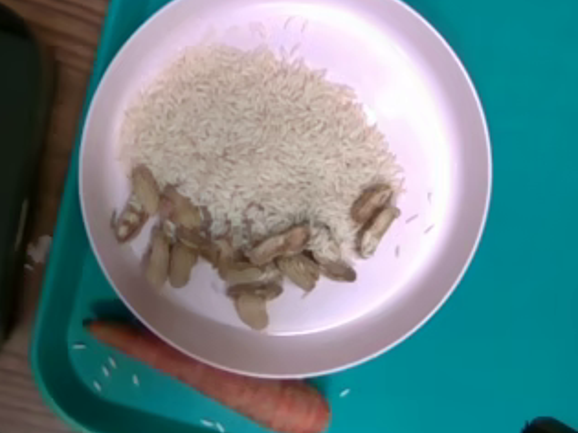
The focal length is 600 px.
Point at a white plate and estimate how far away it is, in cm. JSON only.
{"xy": [285, 8], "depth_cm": 26.7}
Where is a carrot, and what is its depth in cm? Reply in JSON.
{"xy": [285, 404], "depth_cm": 29.1}
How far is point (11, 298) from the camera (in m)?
0.299
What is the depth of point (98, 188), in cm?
27.7
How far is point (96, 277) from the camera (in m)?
0.299
